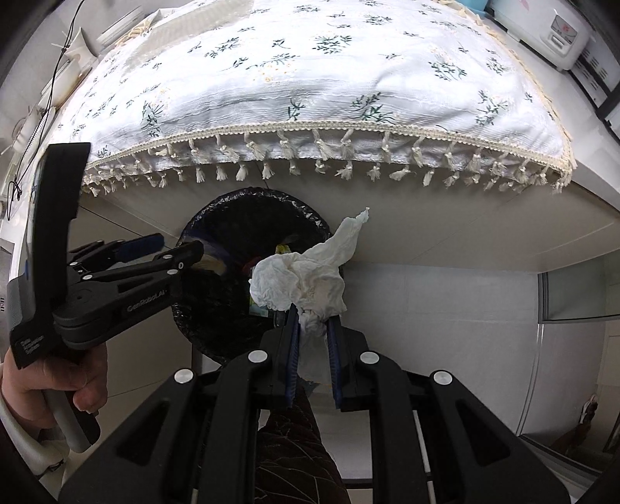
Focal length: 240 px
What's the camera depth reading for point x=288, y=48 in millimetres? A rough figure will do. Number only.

162

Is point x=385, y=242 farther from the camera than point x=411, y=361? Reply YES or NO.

NO

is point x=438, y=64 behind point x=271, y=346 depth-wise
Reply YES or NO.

YES

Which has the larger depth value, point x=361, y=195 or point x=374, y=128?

point x=361, y=195

